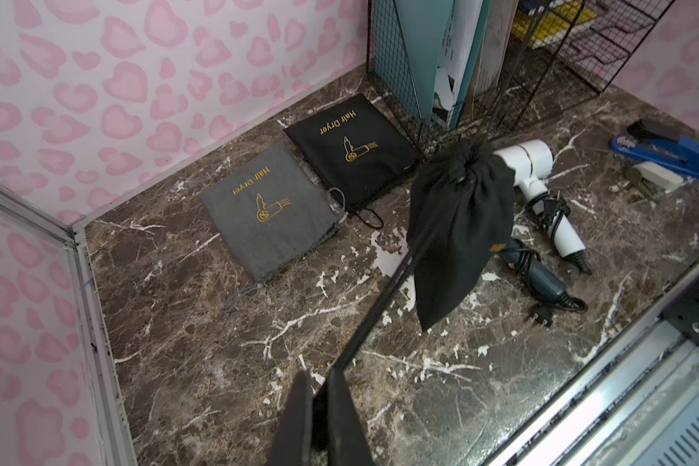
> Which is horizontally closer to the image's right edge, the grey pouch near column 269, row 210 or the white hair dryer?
the white hair dryer
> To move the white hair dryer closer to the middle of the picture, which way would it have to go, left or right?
left
